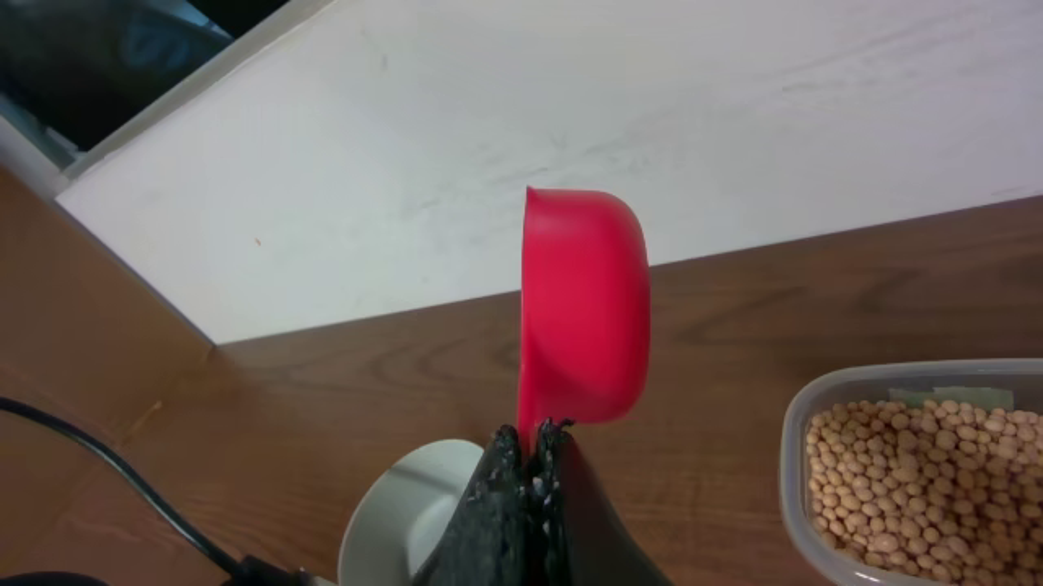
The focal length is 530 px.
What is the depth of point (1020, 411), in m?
0.26
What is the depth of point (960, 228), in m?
0.41
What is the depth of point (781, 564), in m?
0.30
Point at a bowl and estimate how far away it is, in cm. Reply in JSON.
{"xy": [859, 383], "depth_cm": 28.7}
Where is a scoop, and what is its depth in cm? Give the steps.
Location: (584, 261)
Edges: (582, 422), (589, 191)
Size in pixels = √((589 − 582)² + (422 − 191)²) = 231 px
True size ≈ 4.8 cm
Depth = focal length × true size / size in pixels = 530 × 4.8 / 231 = 11.0 cm
